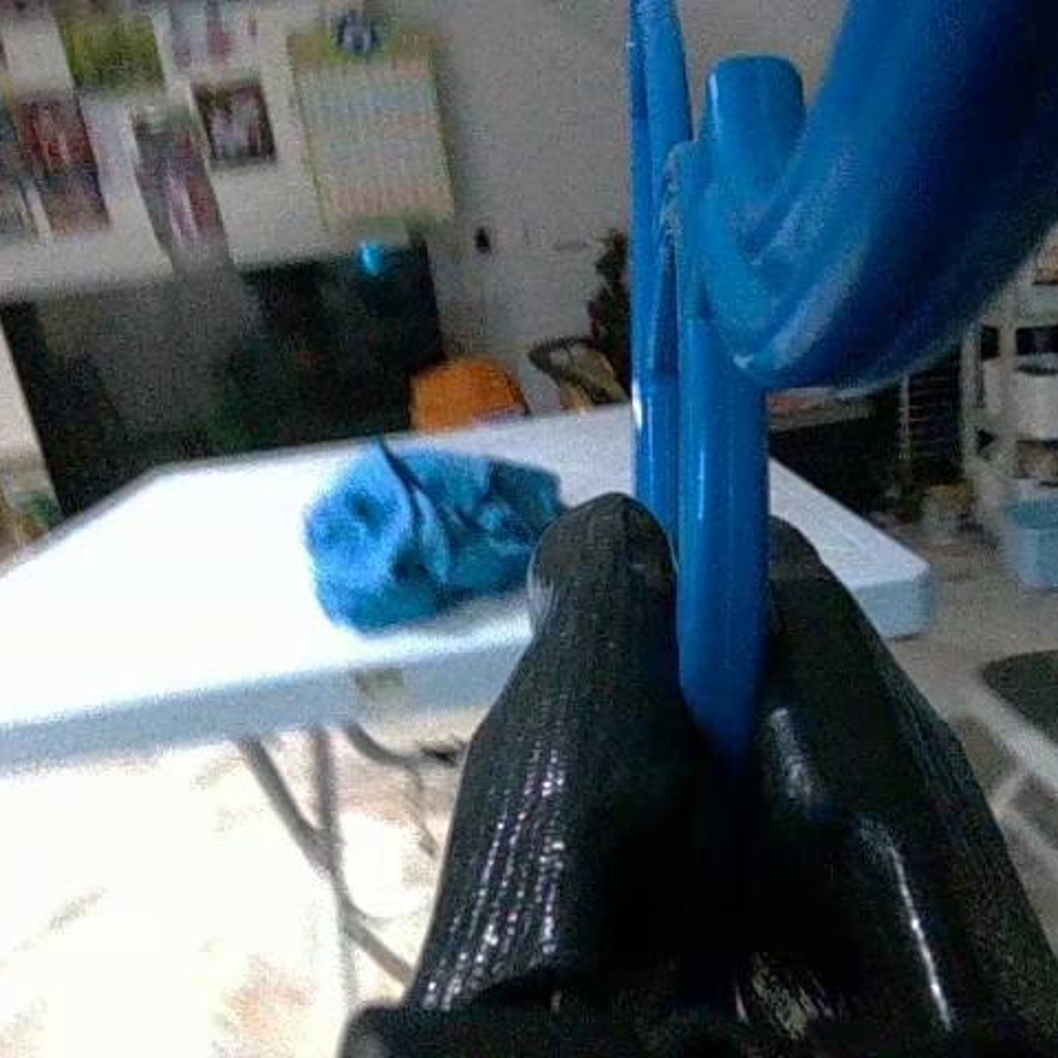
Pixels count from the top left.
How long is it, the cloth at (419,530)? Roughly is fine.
22 cm.
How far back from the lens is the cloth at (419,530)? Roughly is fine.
64 cm.
